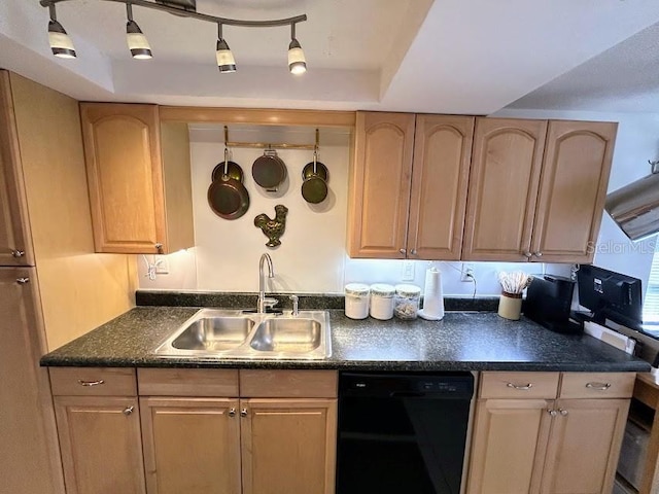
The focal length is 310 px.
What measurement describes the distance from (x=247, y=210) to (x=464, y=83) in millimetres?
1321

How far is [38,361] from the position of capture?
1.32m

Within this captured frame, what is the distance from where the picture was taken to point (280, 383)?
1.39 m

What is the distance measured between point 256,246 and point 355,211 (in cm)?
70

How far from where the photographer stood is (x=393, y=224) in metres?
1.65

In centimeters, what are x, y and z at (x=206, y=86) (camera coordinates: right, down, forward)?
(-57, -74, 141)

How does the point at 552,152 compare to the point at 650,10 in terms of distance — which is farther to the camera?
the point at 552,152

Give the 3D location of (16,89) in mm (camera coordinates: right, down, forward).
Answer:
(-1203, -608, 1176)

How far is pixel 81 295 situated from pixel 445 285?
6.69ft

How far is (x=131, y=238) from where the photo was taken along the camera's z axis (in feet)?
5.29

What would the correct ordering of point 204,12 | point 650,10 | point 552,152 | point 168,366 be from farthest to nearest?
point 552,152 → point 168,366 → point 204,12 → point 650,10

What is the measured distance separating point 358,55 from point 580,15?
0.77 meters

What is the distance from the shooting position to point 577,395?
1431 millimetres

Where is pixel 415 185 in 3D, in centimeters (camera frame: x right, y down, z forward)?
(46, -32, 162)

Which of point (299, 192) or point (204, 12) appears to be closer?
point (204, 12)

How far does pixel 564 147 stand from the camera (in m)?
1.60

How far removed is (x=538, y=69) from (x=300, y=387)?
5.16ft

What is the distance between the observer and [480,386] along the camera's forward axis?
142 cm

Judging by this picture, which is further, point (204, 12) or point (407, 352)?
point (407, 352)

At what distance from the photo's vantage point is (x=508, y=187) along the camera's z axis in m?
1.63

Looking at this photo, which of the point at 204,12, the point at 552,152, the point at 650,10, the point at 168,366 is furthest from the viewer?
the point at 552,152

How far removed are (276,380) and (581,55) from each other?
166 centimetres

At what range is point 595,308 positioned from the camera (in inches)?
68.0
